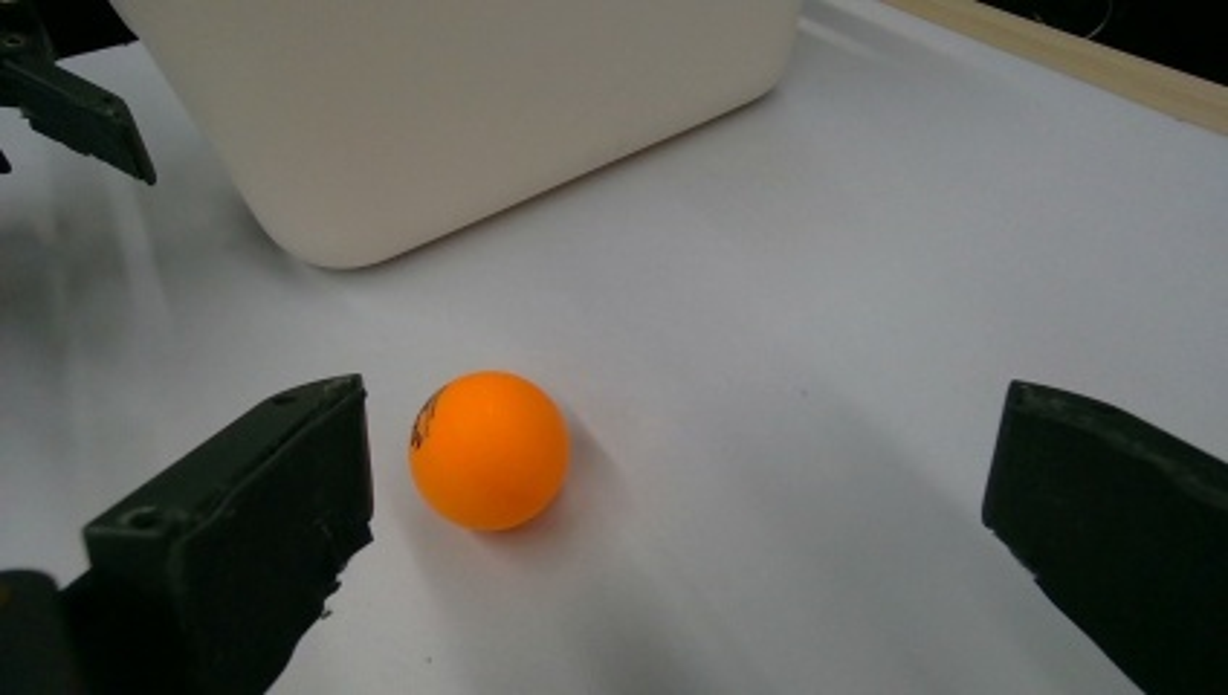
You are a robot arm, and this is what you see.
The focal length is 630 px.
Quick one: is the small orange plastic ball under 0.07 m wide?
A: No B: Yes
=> B
